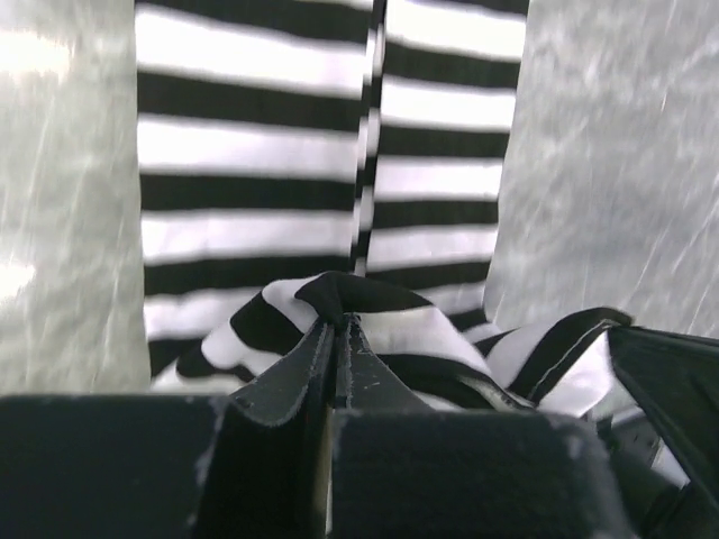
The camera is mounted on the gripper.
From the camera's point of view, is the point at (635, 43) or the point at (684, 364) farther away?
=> point at (635, 43)
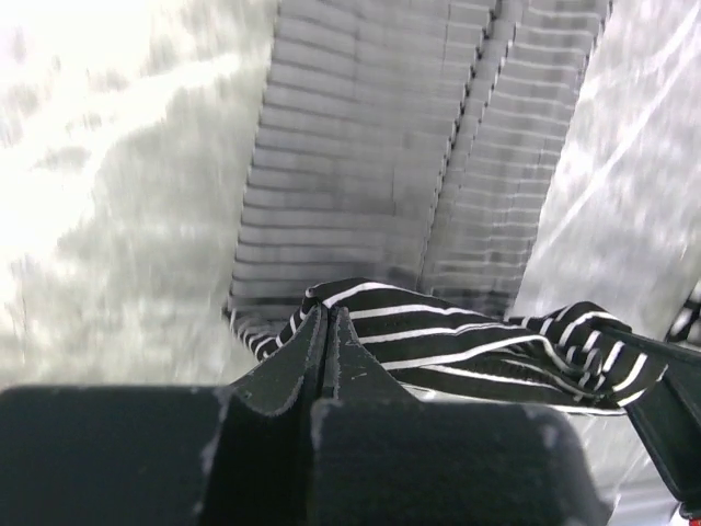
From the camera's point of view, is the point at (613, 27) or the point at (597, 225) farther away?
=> point at (597, 225)
